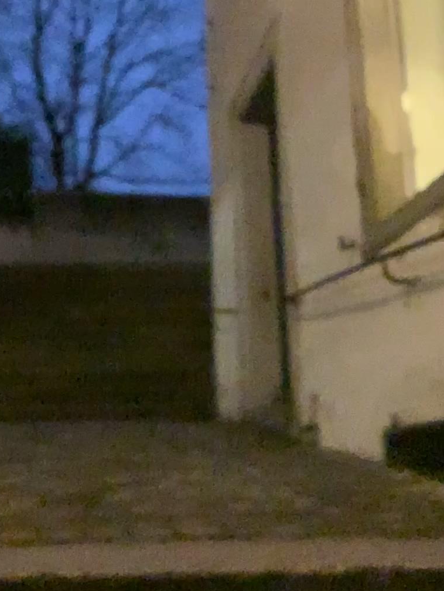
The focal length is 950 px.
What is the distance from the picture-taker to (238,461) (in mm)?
3779

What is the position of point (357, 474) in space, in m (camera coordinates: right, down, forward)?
(0.47, 0.62, 3.39)

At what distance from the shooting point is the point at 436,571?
1.88 meters

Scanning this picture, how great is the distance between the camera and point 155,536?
6.98ft

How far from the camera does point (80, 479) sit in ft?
10.5

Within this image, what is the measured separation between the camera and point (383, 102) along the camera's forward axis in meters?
4.32

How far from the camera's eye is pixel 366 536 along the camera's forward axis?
2.16 metres

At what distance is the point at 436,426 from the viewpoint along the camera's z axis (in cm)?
330

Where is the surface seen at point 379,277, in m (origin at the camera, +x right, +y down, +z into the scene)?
(0.63, -0.07, 3.88)

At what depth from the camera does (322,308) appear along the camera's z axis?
466 centimetres

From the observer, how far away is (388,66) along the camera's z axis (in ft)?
14.3
